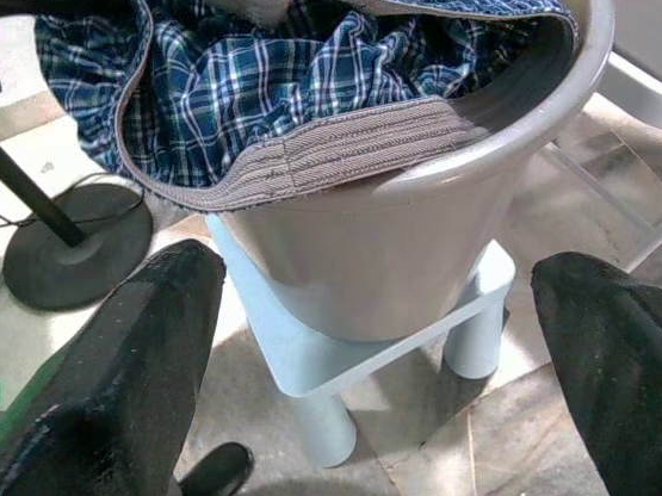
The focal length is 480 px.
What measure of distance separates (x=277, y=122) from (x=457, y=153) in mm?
79

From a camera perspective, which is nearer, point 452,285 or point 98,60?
point 98,60

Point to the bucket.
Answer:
(437, 212)

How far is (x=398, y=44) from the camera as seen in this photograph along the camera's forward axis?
22.8 centimetres

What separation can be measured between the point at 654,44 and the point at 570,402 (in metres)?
0.538

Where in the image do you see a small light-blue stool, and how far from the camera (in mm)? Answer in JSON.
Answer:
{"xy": [353, 355], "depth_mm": 486}

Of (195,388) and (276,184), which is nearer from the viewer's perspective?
(195,388)

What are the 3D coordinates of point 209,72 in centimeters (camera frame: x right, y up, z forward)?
(-5.6, 8.2, 22.6)

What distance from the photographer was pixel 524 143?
0.211 meters

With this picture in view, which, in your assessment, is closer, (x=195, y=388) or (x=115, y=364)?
(x=115, y=364)

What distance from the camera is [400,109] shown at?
20.8cm

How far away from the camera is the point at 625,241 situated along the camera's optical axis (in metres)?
0.840

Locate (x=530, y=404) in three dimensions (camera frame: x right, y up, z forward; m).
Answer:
(0.301, -0.237, 0.717)

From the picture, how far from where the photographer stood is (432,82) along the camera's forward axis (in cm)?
23.2

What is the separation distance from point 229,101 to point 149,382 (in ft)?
0.584

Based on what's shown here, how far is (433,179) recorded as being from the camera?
204 mm

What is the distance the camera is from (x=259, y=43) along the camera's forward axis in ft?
0.740

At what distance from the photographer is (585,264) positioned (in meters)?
0.091

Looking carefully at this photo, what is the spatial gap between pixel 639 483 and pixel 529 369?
2.442 ft
